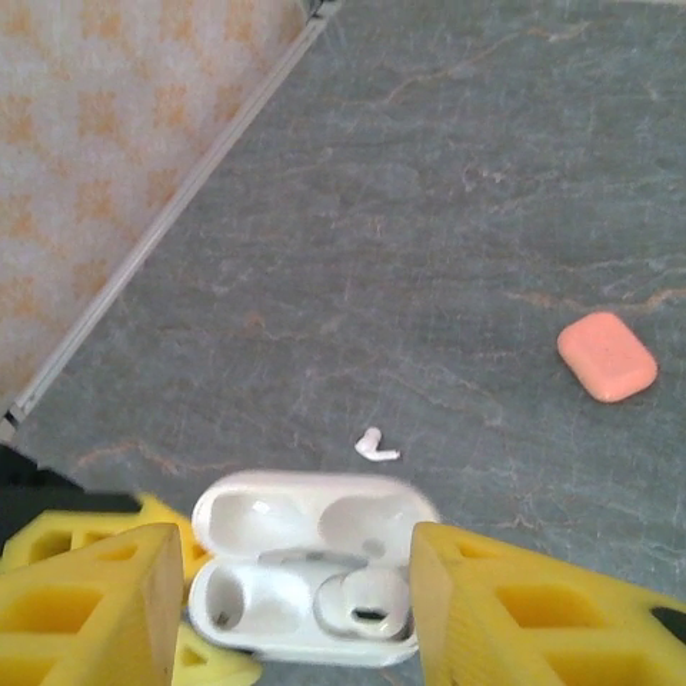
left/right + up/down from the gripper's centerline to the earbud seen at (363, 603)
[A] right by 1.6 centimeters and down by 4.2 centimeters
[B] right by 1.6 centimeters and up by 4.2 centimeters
A

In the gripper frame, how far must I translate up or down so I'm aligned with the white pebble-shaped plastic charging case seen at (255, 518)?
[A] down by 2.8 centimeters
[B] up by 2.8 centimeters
A

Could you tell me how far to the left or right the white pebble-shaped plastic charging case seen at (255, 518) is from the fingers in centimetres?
Left by 1.0 centimeters.

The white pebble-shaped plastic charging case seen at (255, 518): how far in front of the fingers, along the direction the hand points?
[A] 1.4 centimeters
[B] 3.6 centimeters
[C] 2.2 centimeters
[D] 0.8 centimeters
B

